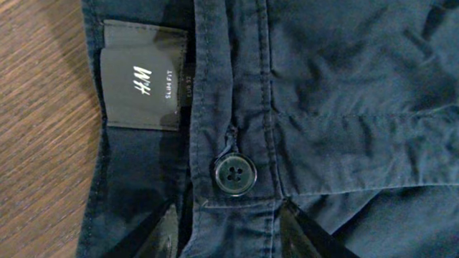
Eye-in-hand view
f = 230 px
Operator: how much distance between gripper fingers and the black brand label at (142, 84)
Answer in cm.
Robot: 6.2
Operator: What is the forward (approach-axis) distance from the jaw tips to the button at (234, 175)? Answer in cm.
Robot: 1.0
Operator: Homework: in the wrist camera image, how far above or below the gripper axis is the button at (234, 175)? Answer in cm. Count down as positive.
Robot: -1.1
